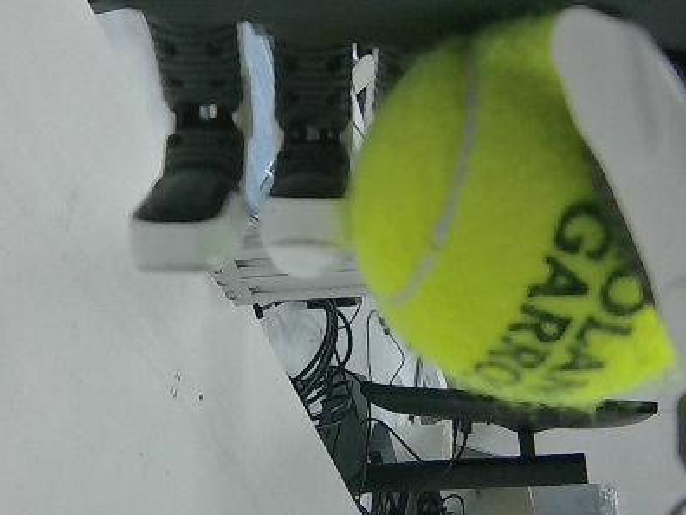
| pixel [167, 23] depth (from camera) (inches) | 6.0 |
| spatial distance pixel [137, 453] to pixel [23, 264] (inches) | 6.1 |
| distance camera to pixel [636, 306] (inches) | 4.2 |
| distance from camera to pixel [501, 328] (inches) | 4.7 |
| range to pixel [137, 453] (inches) | 20.1 |
| pixel [641, 141] camera range (inches) | 3.2 |
